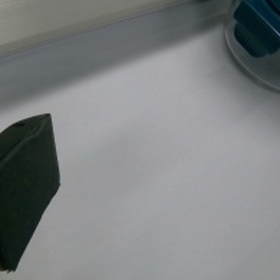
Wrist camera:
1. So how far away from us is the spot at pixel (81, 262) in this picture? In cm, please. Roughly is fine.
19 centimetres.
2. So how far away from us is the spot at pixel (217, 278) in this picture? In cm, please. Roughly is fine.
20 centimetres.
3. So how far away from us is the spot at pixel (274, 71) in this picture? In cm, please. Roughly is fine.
28 centimetres.
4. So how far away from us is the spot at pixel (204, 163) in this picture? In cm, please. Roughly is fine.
24 centimetres.
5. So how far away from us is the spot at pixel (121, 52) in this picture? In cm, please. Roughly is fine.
28 centimetres.
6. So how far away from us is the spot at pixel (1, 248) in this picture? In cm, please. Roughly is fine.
8 centimetres.
